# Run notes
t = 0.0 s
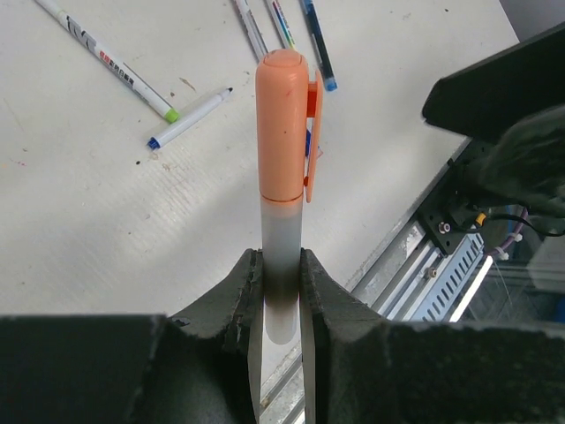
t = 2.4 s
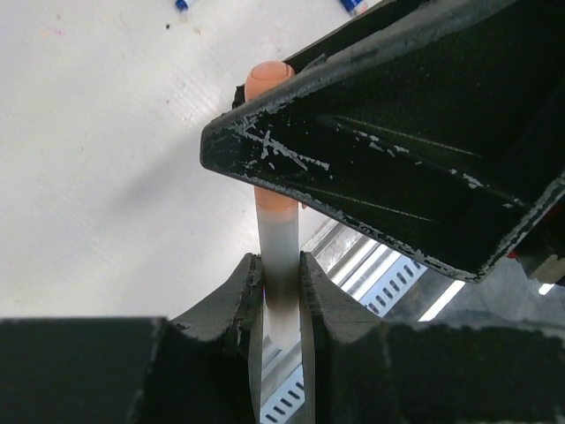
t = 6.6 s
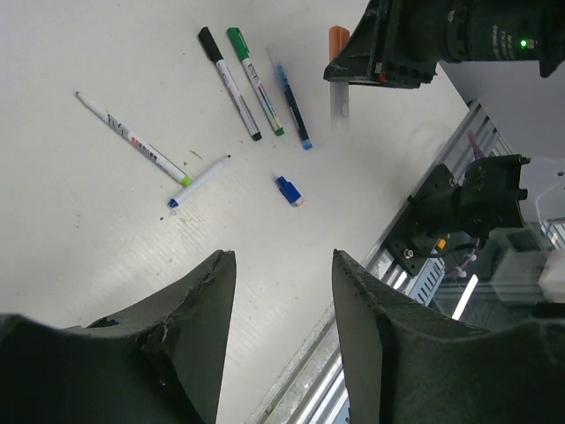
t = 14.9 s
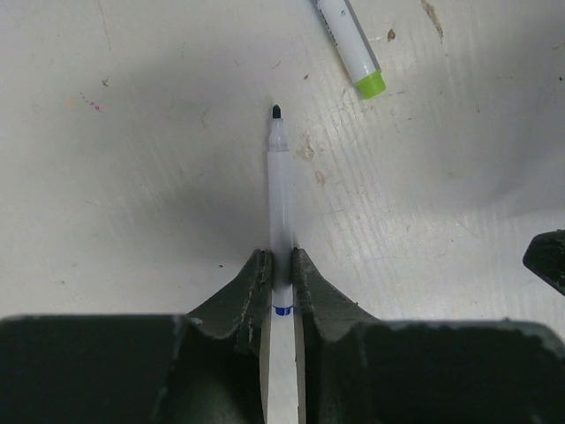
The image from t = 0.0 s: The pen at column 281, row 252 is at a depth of 12.0 centimetres.
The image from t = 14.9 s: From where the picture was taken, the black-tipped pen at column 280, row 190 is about 14.3 centimetres away.
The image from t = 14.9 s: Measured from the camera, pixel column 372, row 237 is 15.1 centimetres away.
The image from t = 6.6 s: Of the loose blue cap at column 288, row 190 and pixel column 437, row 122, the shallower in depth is the loose blue cap at column 288, row 190.
